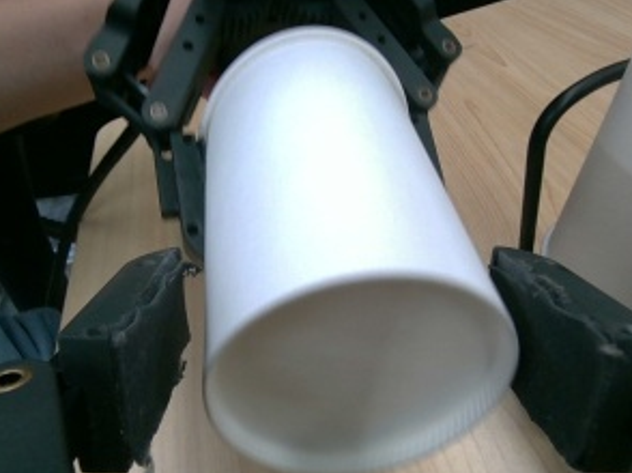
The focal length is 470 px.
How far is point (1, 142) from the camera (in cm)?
37.9
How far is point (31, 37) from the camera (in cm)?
25.9
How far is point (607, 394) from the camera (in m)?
0.079
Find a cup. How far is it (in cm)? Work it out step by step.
Location: (360, 364)
Endpoints: (208, 311), (447, 199)
Apparent span = √((447 - 208)² + (311 - 199)²) = 264 px
Physical span ≈ 4.0 cm
Depth = focal length × physical span / apparent span = 470 × 4.0 / 264 = 7.1 cm
